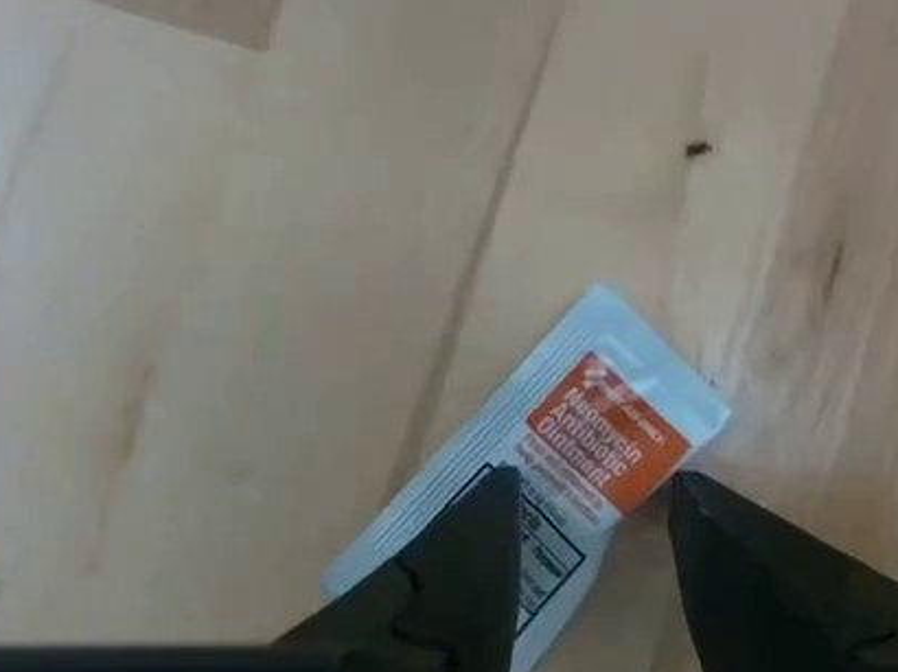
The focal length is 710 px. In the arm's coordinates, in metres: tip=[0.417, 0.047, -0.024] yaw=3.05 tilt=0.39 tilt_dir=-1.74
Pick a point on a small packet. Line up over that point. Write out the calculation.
Small packet: at (605, 410)
Going straight down, the gripper lands at: (599, 499)
Error right in the image ≈ -0.001 m
Error up in the image ≈ 0.014 m
Image right, in the arm's axes = (cos(yaw), sin(yaw)) = (cos(3.05), sin(3.05)) = (-0.996, 0.091)
Image up, in the arm's axes = (-sin(yaw), cos(yaw)) = (-0.091, -0.996)
Move = error right * image right + error up * image up = -0.001 * (-0.996, 0.091) + 0.014 * (-0.091, -0.996) = (0.000, -0.014) m
Goal = tip + move = (0.417, 0.047) + (0.000, -0.014) = (0.417, 0.033) m
Length of the move = sqrt(0.000^2 + (-0.014)^2) = 0.014 m
Lined up before the move (within 0.02 m)? 0.014 < 0.02, so yes
